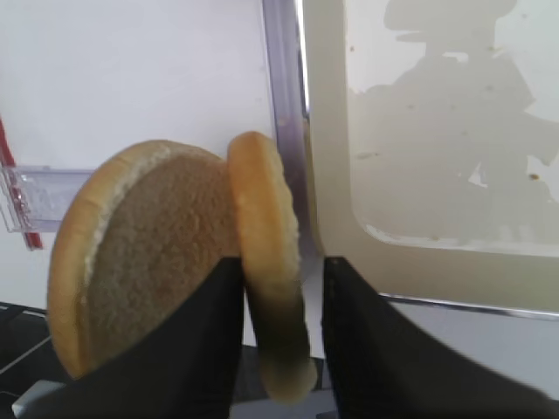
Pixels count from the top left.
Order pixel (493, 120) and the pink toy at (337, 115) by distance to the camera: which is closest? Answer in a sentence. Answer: I don't see any pink toy in this image.
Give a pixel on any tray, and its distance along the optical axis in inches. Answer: (420, 253), 6.8 inches
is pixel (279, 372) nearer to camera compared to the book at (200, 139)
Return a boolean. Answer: I can't tell, because I don't see any book.
